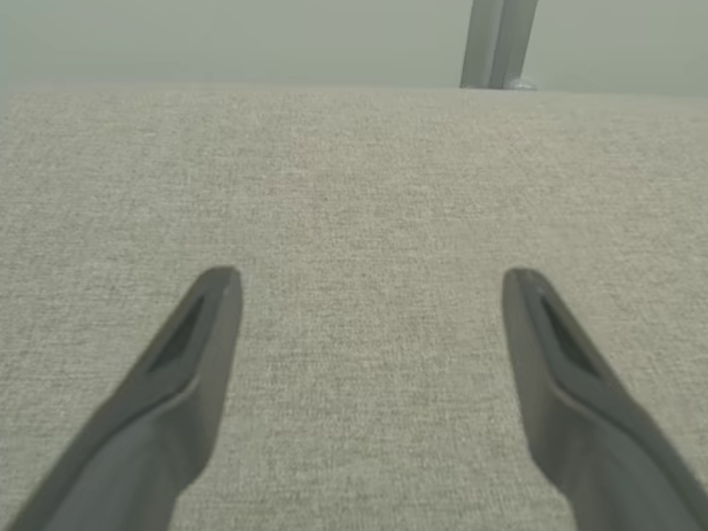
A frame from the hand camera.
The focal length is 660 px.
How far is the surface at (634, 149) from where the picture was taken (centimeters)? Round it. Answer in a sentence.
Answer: The surface at (634, 149) sits 29 centimeters from the camera.
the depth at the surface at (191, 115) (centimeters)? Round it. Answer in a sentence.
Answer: From the viewpoint of this photo, the surface at (191, 115) is 29 centimeters away.
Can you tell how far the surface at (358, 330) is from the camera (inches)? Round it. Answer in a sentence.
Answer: From the viewpoint of this photo, the surface at (358, 330) is 8 inches away.
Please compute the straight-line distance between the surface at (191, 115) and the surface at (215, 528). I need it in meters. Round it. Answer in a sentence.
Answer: The straight-line distance between the surface at (191, 115) and the surface at (215, 528) is 0.20 meters.
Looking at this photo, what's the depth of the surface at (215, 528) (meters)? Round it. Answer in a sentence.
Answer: From where the picture was taken, the surface at (215, 528) is about 0.15 meters away.
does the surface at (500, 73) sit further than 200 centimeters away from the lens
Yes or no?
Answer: No.
